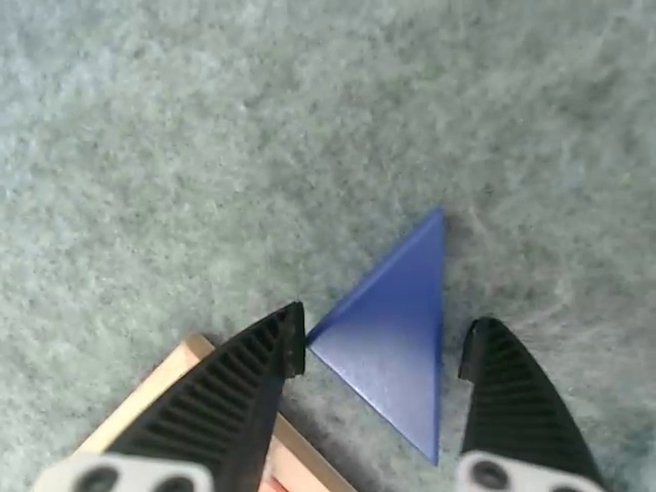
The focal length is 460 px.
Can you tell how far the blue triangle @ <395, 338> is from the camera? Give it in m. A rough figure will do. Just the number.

0.13

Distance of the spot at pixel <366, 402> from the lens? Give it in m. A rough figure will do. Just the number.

0.14

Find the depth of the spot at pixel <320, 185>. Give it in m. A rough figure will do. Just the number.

0.14

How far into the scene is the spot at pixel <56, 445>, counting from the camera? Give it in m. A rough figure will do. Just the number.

0.17

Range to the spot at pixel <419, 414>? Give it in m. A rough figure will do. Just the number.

0.13

